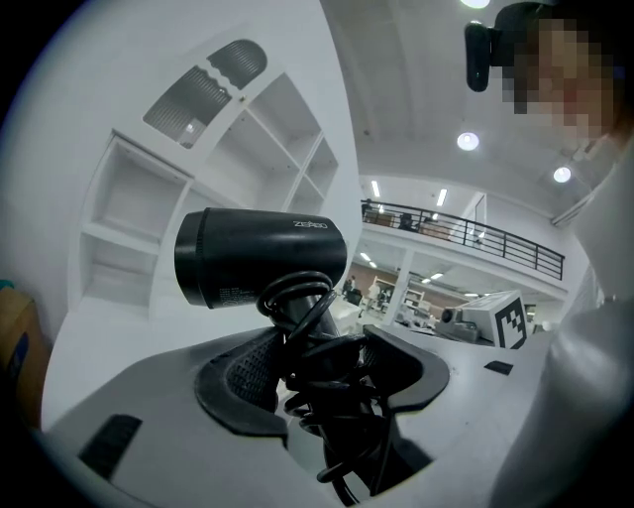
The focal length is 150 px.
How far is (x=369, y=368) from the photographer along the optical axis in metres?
0.094

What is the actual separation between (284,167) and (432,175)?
16.012 ft

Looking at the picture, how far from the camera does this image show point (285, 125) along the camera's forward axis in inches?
29.60

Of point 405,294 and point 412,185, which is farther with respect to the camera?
point 412,185

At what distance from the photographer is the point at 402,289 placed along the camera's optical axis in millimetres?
3431

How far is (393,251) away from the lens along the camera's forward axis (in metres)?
4.027

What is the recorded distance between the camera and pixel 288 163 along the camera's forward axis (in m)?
0.681

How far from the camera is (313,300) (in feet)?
0.337

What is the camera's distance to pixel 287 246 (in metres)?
0.106

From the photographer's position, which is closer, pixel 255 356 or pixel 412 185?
pixel 255 356

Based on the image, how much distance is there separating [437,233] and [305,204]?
421.5 centimetres

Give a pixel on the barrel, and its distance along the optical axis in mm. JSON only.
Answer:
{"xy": [260, 259], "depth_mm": 98}

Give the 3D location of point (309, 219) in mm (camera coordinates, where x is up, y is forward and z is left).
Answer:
(28, 122, 7)

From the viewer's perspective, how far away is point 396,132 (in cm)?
340.8

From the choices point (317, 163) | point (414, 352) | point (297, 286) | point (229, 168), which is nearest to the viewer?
point (414, 352)

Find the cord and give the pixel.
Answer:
[327, 372]

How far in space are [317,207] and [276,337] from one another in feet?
3.088

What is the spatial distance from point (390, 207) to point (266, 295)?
496.4 centimetres

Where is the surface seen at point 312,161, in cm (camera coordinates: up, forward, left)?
(69.8, 102.7, 4.4)
